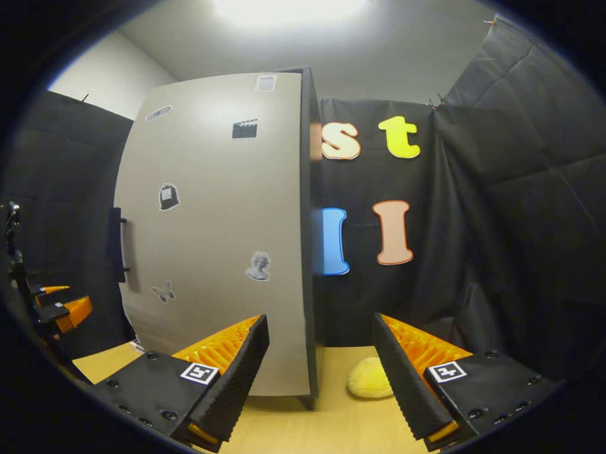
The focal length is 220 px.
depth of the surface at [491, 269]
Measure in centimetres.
55.4 cm

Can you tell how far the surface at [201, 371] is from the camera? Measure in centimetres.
6.5 cm

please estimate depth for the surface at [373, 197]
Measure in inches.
33.9 in

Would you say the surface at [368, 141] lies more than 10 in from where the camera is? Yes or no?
yes

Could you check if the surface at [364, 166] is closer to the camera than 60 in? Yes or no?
yes

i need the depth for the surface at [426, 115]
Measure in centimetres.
87.3 cm

